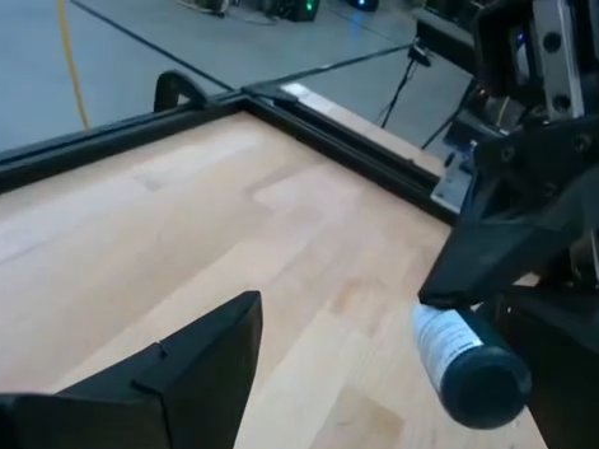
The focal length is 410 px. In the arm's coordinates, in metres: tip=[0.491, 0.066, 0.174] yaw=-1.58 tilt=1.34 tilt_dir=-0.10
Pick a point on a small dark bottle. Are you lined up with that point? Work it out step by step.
Small dark bottle: pixel (467, 366)
Where the gripper would land if lowered straight down: below the picture
Error right in the picture ≈ 0.009 m
Error up in the picture ≈ -0.030 m, ignoring height (the point only appears above the landing spot because of the viewpoint)
Picture right, in the arm's axes = (cos(yaw), sin(yaw)) = (cos(-1.58), sin(-1.58)) = (-0.009, -1.000)
Picture up, in the arm's axes = (-sin(yaw), cos(yaw)) = (1.000, -0.009)
Move = error right × picture right + error up × picture up = 0.009 × (-0.009, -1.000) + (-0.030) × (1.000, -0.009) = (-0.030, -0.009) m
Target = tip + move = (0.491, 0.066) + (-0.030, -0.009) = (0.461, 0.057) m
Length of the move = √((-0.030)² + (-0.009)²) = 0.031 m
Lined up (within 0.02 m)? 0.031 ≥ 0.02, so no
